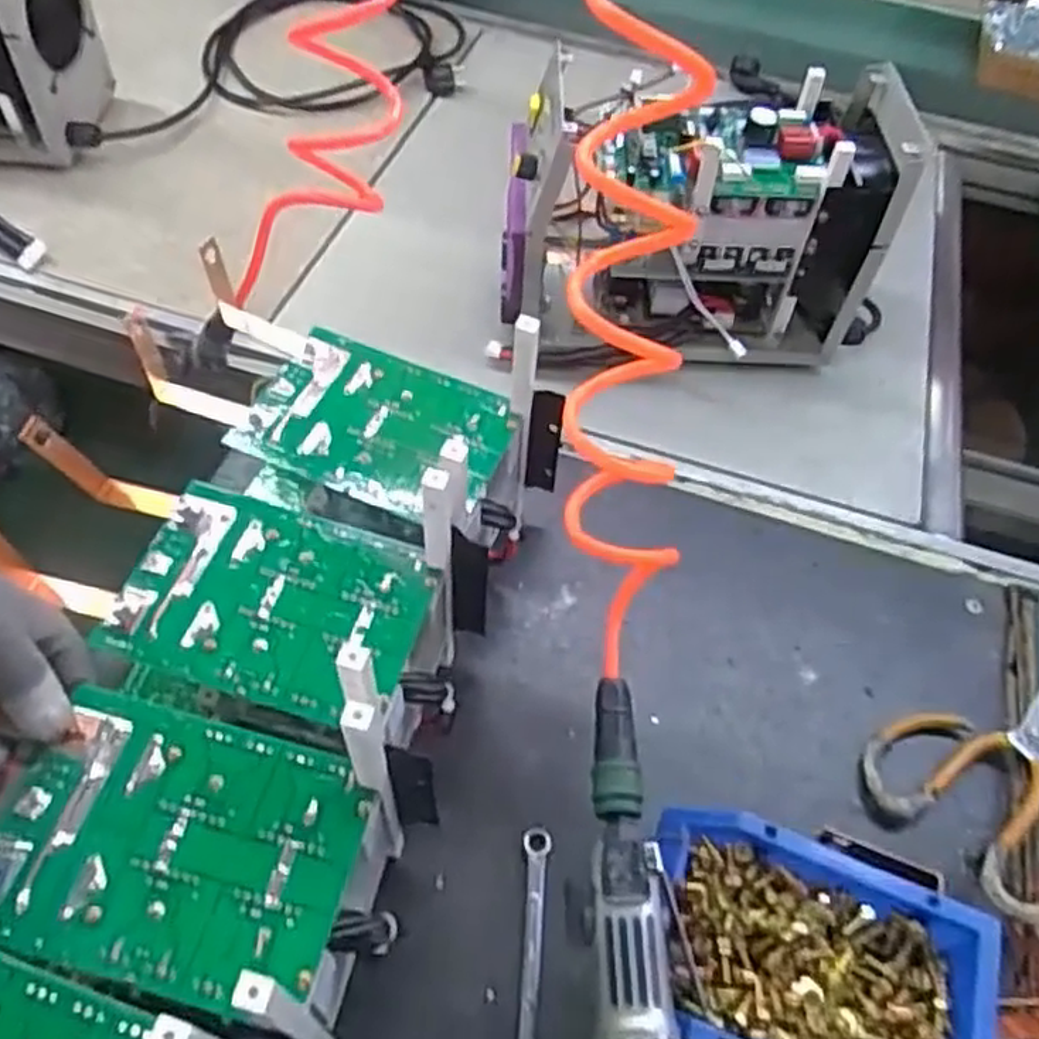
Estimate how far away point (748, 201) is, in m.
0.704
